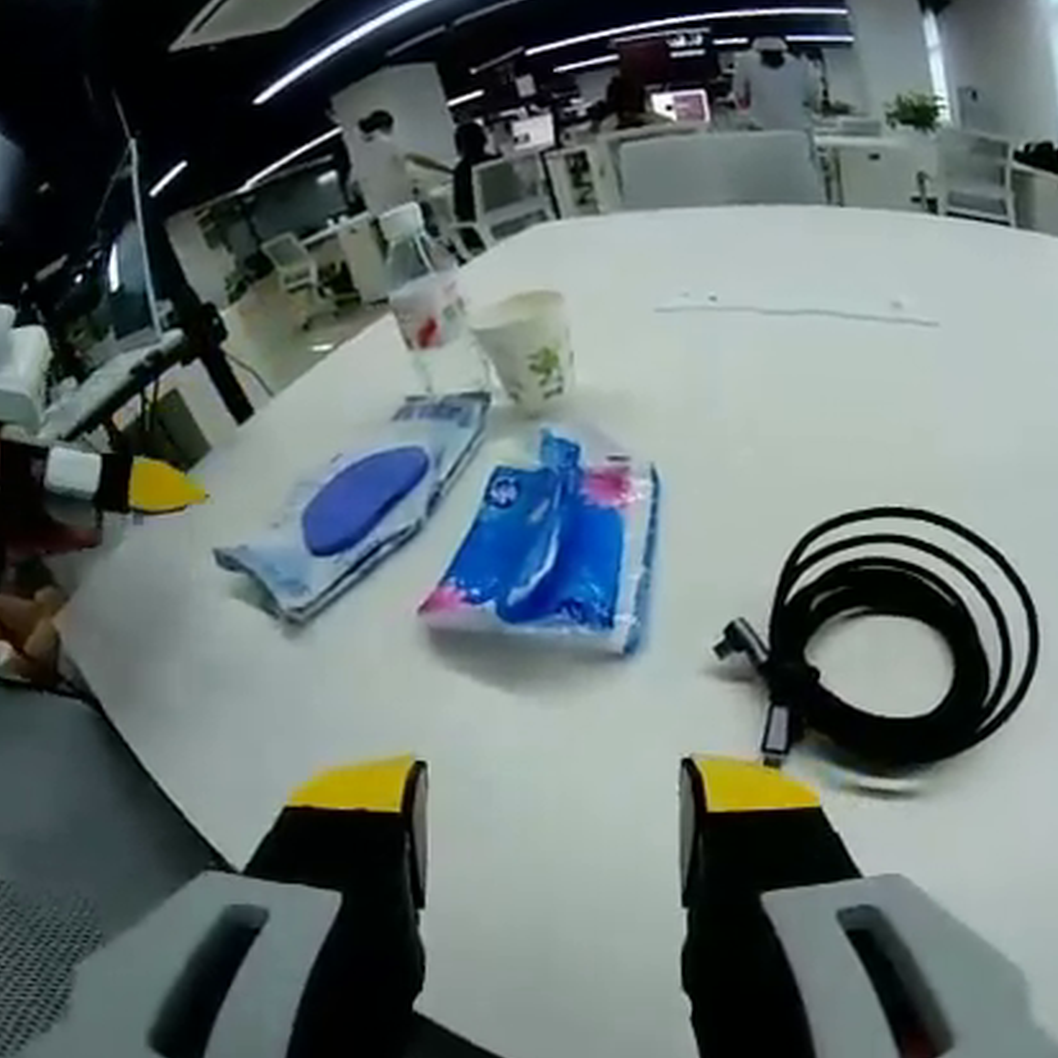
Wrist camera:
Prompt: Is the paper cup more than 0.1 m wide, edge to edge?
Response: No.

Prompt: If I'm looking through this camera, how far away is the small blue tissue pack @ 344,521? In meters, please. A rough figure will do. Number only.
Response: 0.35

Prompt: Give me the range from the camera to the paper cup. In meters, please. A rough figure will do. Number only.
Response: 0.35

